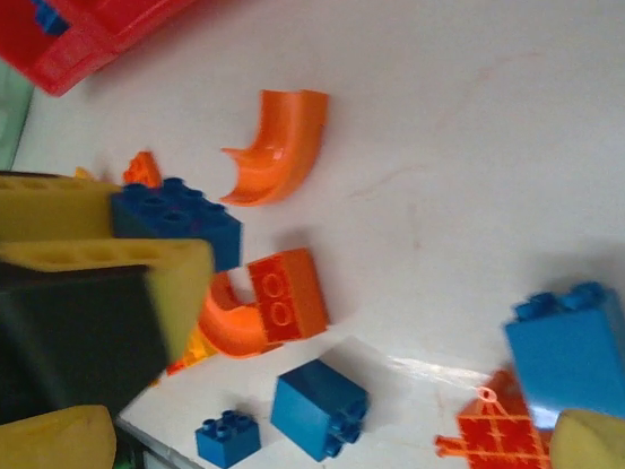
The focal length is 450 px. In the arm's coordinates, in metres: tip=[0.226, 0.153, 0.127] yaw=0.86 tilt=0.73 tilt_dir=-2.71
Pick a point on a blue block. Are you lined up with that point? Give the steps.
Blue block: pixel (571, 342)
Where the gripper would land if lowered vertically: (511, 311)
Gap right in the picture ≈ 0.029 m
Gap up in the picture ≈ 0.002 m
Picture right, in the arm's axes = (cos(yaw), sin(yaw)) = (cos(0.86), sin(0.86)) = (0.652, 0.758)
Picture up, in the arm's axes = (-sin(yaw), cos(yaw)) = (-0.758, 0.652)
Move = gap right * picture right + gap up * picture up = 0.029 * (0.652, 0.758) + 0.002 * (-0.758, 0.652) = (0.017, 0.023) m
Target = tip + move = (0.226, 0.153) + (0.017, 0.023) = (0.243, 0.176) m
Length of the move = sqrt(0.017^2 + 0.023^2) = 0.029 m
Lined up (within 0.02 m)? 0.029 >= 0.02, so no
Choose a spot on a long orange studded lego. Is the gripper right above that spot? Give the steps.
Long orange studded lego: pixel (505, 451)
Where the gripper would land if lowered vertically: (511, 311)
Gap right in the picture ≈ 0.009 m
Gap up in the picture ≈ -0.049 m
Picture right, in the arm's axes = (cos(yaw), sin(yaw)) = (cos(0.86), sin(0.86)) = (0.652, 0.758)
Picture up, in the arm's axes = (-sin(yaw), cos(yaw)) = (-0.758, 0.652)
Move = gap right * picture right + gap up * picture up = 0.009 * (0.652, 0.758) + (-0.049) * (-0.758, 0.652) = (0.043, -0.025) m
Target = tip + move = (0.226, 0.153) + (0.043, -0.025) = (0.269, 0.128) m
Length of the move = sqrt(0.043^2 + (-0.025)^2) = 0.050 m
Lined up (within 0.02 m)? 0.050 >= 0.02, so no
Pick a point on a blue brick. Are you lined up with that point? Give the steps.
Blue brick: pixel (172, 210)
Where the gripper would land if lowered vertically: (511, 311)
Gap right in the picture ≈ -0.094 m
Gap up in the picture ≈ 0.042 m
Picture right, in the arm's axes = (cos(yaw), sin(yaw)) = (cos(0.86), sin(0.86)) = (0.652, 0.758)
Picture up, in the arm's axes = (-sin(yaw), cos(yaw)) = (-0.758, 0.652)
Move = gap right * picture right + gap up * picture up = -0.094 * (0.652, 0.758) + 0.042 * (-0.758, 0.652) = (-0.093, -0.044) m
Target = tip + move = (0.226, 0.153) + (-0.093, -0.044) = (0.133, 0.109) m
Length of the move = sqrt((-0.093)^2 + (-0.044)^2) = 0.103 m
Lined up (within 0.02 m)? 0.103 >= 0.02, so no
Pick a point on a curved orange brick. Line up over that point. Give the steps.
Curved orange brick: pixel (275, 165)
Where the gripper would land if lowered vertically: (511, 311)
Gap right in the picture ≈ -0.126 m
Gap up in the picture ≈ 0.062 m
Picture right, in the arm's axes = (cos(yaw), sin(yaw)) = (cos(0.86), sin(0.86)) = (0.652, 0.758)
Picture up, in the arm's axes = (-sin(yaw), cos(yaw)) = (-0.758, 0.652)
Move = gap right * picture right + gap up * picture up = -0.126 * (0.652, 0.758) + 0.062 * (-0.758, 0.652) = (-0.129, -0.055) m
Target = tip + move = (0.226, 0.153) + (-0.129, -0.055) = (0.097, 0.098) m
Length of the move = sqrt((-0.129)^2 + (-0.055)^2) = 0.140 m
Lined up before moving (within 0.02 m)? 0.140 >= 0.02, so no
